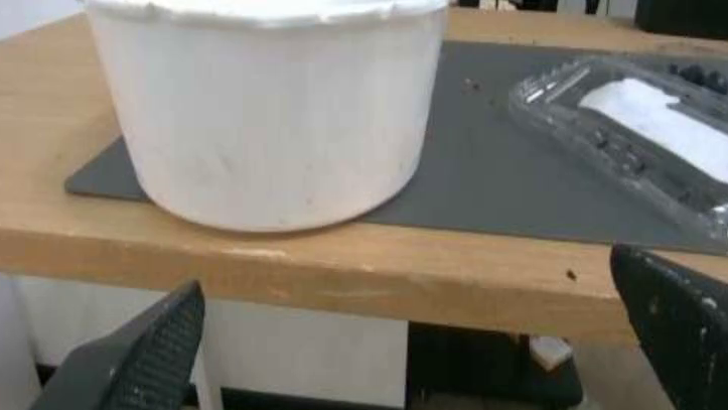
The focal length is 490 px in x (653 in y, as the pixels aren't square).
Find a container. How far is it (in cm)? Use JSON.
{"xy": [271, 72], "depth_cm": 20.7}
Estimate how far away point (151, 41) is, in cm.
20.8
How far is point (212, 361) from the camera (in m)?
1.179
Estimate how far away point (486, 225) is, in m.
0.271
